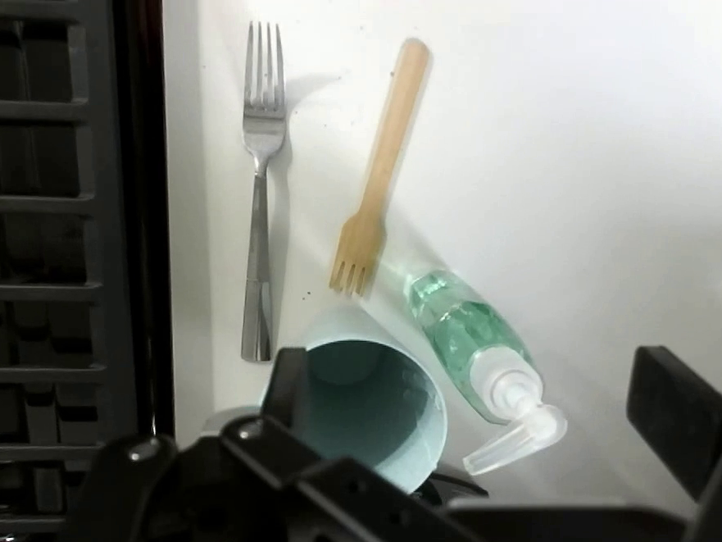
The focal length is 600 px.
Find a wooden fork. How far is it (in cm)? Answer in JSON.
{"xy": [382, 173], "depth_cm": 37.8}
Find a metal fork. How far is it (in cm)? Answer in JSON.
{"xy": [261, 189], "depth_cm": 36.9}
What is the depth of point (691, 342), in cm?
41.7
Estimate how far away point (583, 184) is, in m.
0.388
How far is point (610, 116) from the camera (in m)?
0.378
